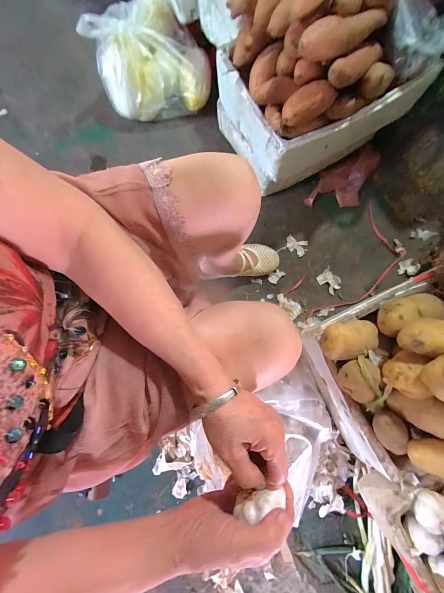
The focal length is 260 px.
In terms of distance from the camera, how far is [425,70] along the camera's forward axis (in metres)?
0.593

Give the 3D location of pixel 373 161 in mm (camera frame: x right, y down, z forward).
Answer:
(528, -469, 895)

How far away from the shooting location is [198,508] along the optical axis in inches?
10.79

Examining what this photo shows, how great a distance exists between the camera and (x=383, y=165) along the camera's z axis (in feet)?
2.944

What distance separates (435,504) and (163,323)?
0.530m

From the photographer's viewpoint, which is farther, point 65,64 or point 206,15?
point 65,64

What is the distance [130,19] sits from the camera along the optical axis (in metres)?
0.758

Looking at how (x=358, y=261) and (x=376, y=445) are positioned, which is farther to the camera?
(x=358, y=261)

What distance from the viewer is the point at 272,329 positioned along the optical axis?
31.1cm

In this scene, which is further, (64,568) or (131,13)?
(131,13)

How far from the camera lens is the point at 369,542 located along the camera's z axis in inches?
24.95

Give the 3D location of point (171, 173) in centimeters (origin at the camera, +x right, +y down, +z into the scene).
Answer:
(-6.2, -14.9, 31.6)

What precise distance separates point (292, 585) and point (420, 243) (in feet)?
3.389

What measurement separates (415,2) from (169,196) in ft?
2.427

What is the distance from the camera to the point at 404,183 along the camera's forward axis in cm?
88.7

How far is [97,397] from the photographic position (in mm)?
281

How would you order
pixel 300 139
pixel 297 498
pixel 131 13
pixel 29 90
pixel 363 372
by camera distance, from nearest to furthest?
pixel 363 372
pixel 297 498
pixel 300 139
pixel 131 13
pixel 29 90

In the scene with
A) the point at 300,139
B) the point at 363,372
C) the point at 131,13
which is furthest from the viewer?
the point at 131,13

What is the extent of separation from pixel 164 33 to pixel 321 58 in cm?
63.8

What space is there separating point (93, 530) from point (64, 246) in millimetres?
295

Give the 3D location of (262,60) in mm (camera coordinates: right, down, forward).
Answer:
(94, -547, 601)

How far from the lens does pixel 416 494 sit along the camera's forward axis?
439 millimetres

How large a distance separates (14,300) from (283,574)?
0.872 m
